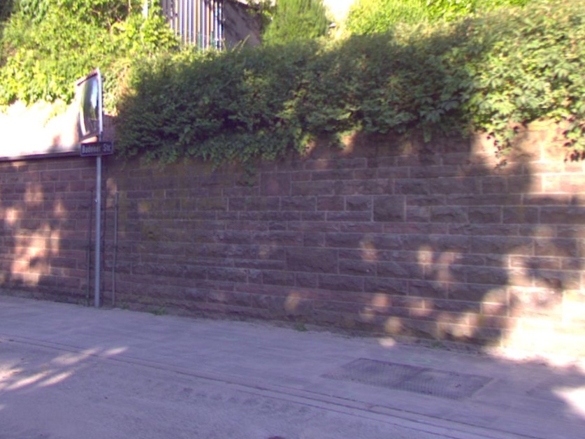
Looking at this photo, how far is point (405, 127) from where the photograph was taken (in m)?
7.98

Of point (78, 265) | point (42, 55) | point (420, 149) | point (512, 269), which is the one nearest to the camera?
point (512, 269)

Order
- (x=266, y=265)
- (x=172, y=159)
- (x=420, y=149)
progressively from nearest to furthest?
(x=420, y=149) < (x=266, y=265) < (x=172, y=159)

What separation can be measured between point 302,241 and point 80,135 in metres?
3.96

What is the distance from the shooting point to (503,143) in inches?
295

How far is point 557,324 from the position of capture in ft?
23.7

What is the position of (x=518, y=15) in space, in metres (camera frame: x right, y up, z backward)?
(2.36, 2.13, -8.02)

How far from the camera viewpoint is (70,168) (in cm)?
1057

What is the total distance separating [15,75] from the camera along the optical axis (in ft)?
39.7

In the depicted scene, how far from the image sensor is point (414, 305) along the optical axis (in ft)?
26.0

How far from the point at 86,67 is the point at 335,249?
567cm

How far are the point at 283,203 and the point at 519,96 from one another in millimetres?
2835

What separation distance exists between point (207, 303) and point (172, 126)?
2399 mm

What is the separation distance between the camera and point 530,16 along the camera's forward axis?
740 cm

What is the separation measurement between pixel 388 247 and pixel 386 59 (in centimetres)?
201

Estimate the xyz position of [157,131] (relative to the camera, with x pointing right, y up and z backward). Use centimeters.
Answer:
(-189, 121, -963)

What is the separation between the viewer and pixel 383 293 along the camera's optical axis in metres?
8.06

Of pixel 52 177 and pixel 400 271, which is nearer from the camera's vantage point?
pixel 400 271

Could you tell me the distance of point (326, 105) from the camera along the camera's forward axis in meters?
8.33

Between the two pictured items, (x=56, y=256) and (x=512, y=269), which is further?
(x=56, y=256)

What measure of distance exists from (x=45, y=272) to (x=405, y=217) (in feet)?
19.5

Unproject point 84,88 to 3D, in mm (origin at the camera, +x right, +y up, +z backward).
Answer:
(-3004, 1856, -9737)

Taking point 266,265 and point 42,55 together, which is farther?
point 42,55
